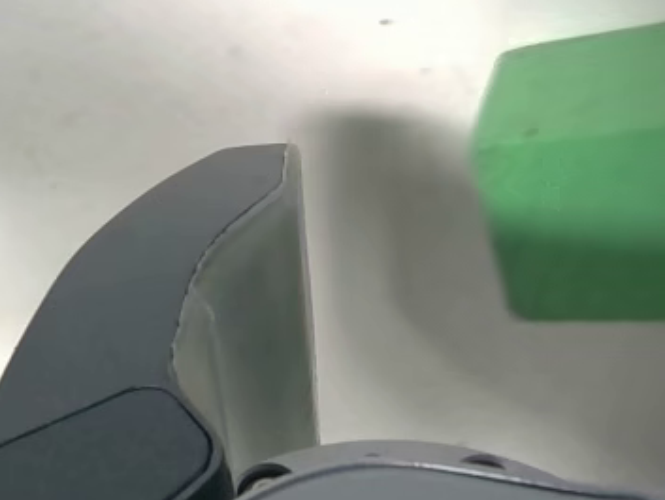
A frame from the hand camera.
(1) distance from camera to the spot at pixel column 421, row 300?
Solution: 204 mm
(2) Tell me how far it is between the spot at pixel column 664, row 476 and the spot at pixel column 334, row 289.
Solution: 107 mm
(3) In this image, is the spot at pixel column 664, row 476 over 300 mm away from the camera? True or false?
Solution: false
